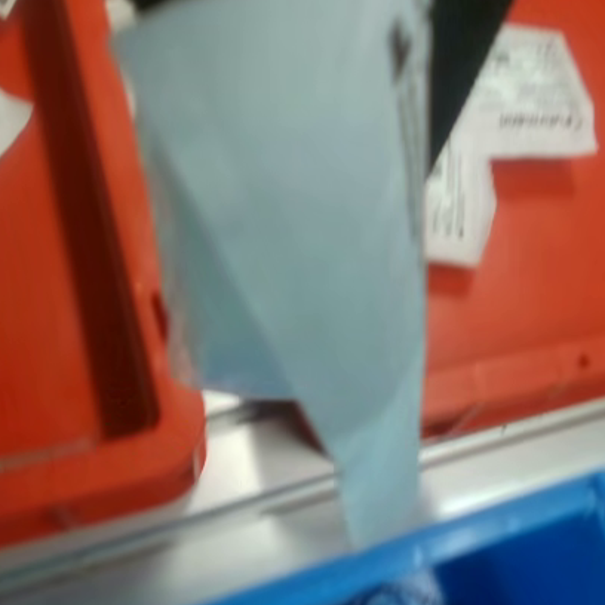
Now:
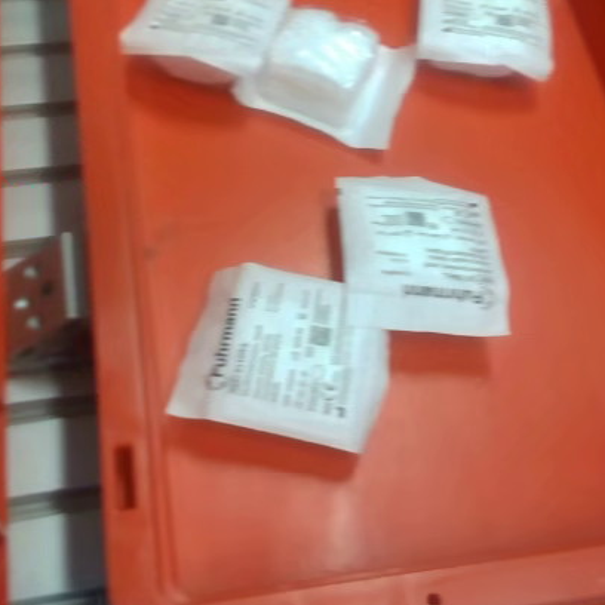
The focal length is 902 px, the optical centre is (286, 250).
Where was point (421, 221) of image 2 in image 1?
[508, 61]
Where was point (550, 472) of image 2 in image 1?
out of view
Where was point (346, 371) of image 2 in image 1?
[459, 198]
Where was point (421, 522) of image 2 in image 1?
[536, 321]
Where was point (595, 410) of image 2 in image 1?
out of view
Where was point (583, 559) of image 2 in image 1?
out of view
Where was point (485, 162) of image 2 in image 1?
[549, 2]
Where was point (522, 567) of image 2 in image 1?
out of view
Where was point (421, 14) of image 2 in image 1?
out of view
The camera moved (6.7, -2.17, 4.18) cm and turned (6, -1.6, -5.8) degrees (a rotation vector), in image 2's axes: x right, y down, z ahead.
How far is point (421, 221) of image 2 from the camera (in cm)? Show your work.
In image 1: (508, 61)
Lens distortion: small
Corrected for the turn = (508, 61) rotated by (-6, 1.6, 5.8) degrees = (544, 181)
Parallax in x = 544 − 421 = 123 px
Pixels from centre = 544 − 286 = 258 px
Depth = (focal length × move right − pixels from centre × move ahead) ÷ parallax = (902 × 6.7 − 258 × 4.18) ÷ 123 = (6043.4 − 1078.44) ÷ 123 = 4964.96 ÷ 123 = 40.4 cm
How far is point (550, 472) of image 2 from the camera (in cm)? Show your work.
In image 1: out of view, so can't triangulate
Estimated depth ≈ 38.8 cm
